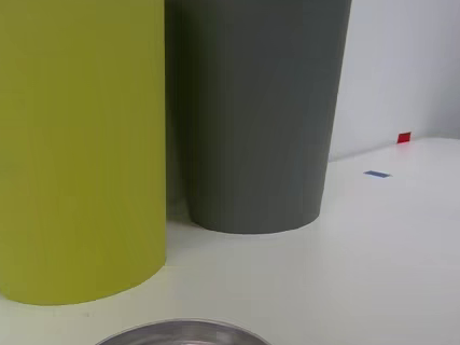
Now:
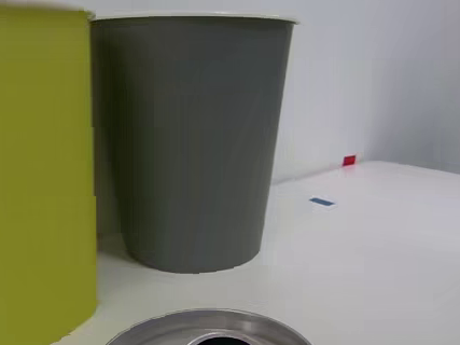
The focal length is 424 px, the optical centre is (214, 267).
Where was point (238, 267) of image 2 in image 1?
[297, 231]
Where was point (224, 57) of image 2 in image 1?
[288, 15]
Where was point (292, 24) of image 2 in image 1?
out of view
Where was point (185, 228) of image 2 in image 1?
[246, 189]
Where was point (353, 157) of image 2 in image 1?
[408, 134]
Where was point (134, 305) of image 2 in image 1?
[198, 262]
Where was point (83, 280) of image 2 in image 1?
[152, 234]
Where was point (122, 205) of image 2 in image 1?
[184, 171]
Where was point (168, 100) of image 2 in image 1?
[233, 60]
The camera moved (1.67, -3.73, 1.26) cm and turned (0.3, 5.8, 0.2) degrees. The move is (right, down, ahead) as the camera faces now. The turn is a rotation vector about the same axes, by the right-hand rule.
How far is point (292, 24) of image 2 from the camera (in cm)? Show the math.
Same point in image 1: out of view, so can't triangulate
Depth by eye ~ 36.5 cm
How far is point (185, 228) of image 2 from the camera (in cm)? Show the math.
Same point in image 1: (246, 189)
Lens distortion: small
Corrected for the turn = (246, 189) rotated by (-0.3, -5.8, -0.2) degrees = (203, 191)
Disparity in y = 191 - 228 = -37 px
Pixels from centre = 191 - 267 = -76 px
Depth = (focal length * move down - pixels from centre * move ahead) / disparity = (424 * (-3.73) - (-76) * 1.26) / (-37) = (-1581.52 - (-95.76)) / (-37) = -1485.76 / (-37) = 40.2 cm
